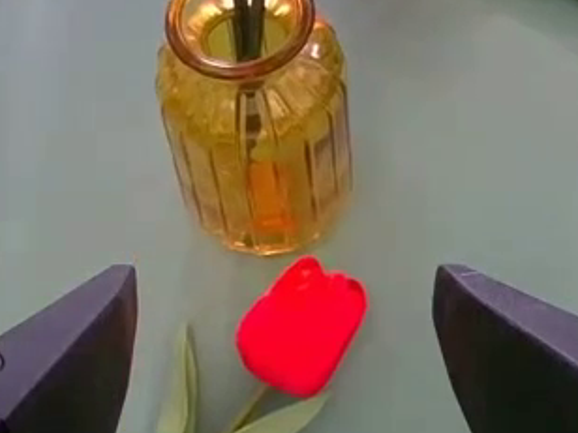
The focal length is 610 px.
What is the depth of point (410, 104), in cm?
25.8
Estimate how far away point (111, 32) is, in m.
0.283
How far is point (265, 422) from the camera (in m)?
0.212
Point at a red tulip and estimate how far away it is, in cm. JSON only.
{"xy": [301, 327], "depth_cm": 21.2}
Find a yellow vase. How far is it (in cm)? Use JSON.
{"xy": [256, 124], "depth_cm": 16.5}
